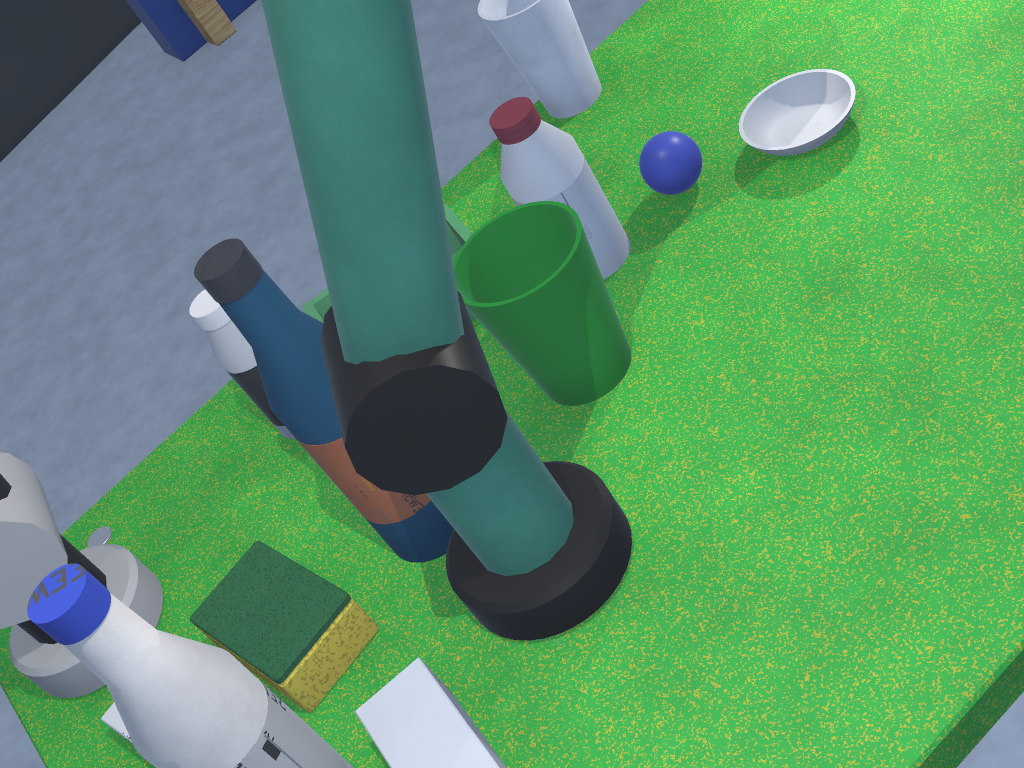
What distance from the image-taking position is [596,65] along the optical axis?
1.134m

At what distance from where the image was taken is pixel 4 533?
82.9cm

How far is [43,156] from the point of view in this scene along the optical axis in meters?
3.624

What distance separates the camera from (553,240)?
2.852ft

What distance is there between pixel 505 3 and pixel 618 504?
462 millimetres

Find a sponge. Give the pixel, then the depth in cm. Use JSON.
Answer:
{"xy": [285, 624], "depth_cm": 81.1}

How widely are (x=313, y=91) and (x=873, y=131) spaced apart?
0.477m

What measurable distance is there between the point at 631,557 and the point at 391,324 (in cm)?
22.0

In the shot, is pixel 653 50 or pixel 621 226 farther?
pixel 653 50

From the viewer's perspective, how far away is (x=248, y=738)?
0.651 metres

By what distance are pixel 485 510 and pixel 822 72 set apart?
0.424 m

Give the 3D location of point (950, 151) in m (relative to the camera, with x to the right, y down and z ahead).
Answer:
(0.271, -0.144, 0.879)

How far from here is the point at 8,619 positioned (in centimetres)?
85.7

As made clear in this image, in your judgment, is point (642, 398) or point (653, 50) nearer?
point (642, 398)

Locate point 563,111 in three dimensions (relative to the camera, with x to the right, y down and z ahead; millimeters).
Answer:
(40, -211, 1098)

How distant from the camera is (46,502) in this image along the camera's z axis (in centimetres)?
89.2

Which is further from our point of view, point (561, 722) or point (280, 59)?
point (561, 722)

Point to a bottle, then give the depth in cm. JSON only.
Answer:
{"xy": [556, 177], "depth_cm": 89.4}

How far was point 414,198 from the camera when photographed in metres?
0.609
